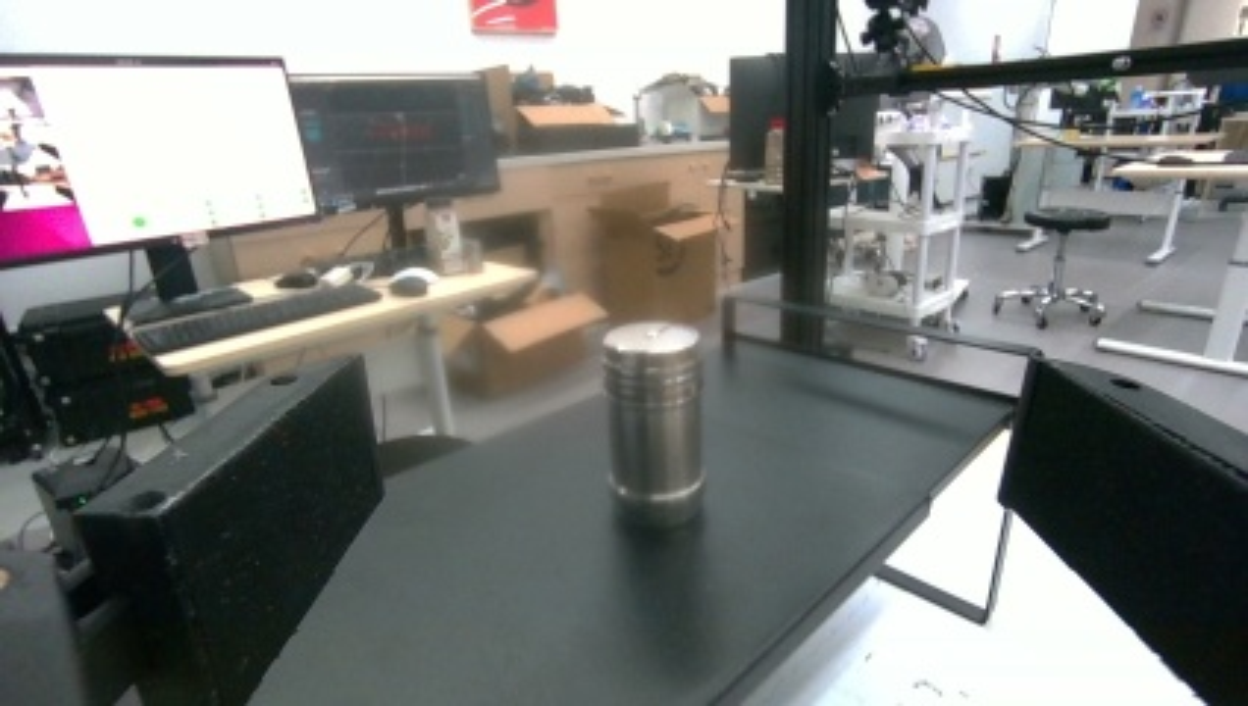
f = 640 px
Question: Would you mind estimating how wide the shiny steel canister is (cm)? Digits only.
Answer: 3.6

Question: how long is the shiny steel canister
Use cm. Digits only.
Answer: 8.4

